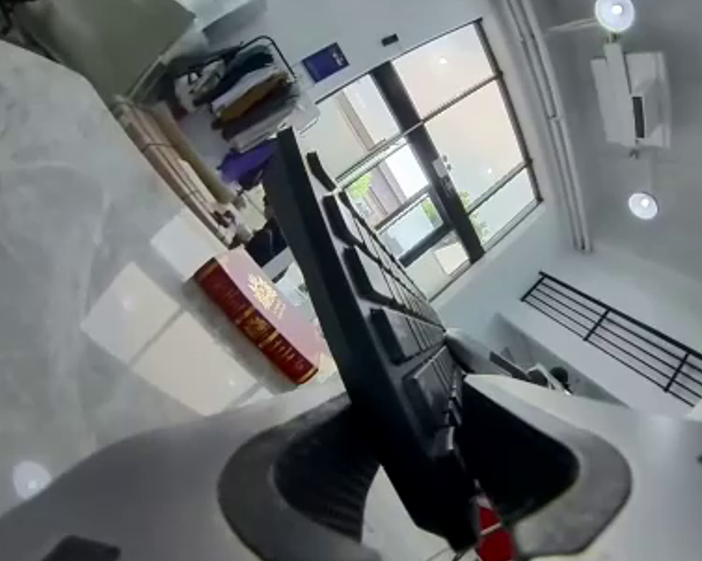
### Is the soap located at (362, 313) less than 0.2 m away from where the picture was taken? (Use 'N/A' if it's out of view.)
N/A

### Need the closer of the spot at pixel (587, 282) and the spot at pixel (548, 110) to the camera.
The closer one is the spot at pixel (548, 110).

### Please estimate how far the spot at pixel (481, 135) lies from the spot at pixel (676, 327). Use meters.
The distance is about 4.39 m.

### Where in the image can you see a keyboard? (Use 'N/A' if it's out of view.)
(362, 334)

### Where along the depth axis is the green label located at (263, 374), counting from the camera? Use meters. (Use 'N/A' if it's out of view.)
N/A

